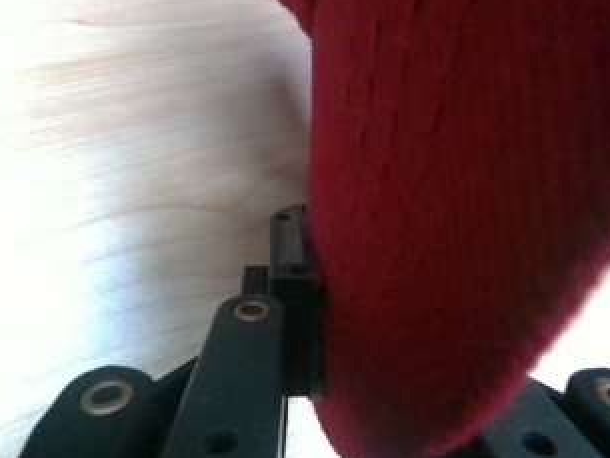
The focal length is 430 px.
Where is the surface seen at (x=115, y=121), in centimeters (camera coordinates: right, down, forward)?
(-7.0, -4.0, 15.5)

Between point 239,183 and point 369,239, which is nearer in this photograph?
point 369,239

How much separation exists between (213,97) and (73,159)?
0.193 ft

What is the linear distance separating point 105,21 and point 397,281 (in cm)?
17.9

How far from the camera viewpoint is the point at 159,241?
0.14m

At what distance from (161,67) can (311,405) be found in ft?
0.46

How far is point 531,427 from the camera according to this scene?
0.179ft

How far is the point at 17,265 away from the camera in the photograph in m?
0.12

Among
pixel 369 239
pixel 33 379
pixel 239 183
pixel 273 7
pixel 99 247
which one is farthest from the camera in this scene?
pixel 273 7

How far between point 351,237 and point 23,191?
116mm

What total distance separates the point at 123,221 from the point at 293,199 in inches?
2.32

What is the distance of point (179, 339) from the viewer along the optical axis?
0.12 meters

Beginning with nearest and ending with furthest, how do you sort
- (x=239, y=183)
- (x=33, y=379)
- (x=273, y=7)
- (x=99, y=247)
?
(x=33, y=379), (x=99, y=247), (x=239, y=183), (x=273, y=7)

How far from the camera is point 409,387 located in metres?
0.07

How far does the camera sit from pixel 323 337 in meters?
0.09

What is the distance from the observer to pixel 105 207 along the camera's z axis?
138mm

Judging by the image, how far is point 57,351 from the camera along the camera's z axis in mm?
115

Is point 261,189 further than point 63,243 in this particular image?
Yes

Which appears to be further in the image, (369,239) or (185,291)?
(185,291)

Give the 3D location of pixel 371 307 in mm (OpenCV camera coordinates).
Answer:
(11, 13, 71)

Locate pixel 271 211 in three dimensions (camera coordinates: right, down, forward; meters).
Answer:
(-0.012, -0.006, 0.153)

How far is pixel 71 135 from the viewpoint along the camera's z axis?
0.15 meters

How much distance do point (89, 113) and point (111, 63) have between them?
2.8 centimetres
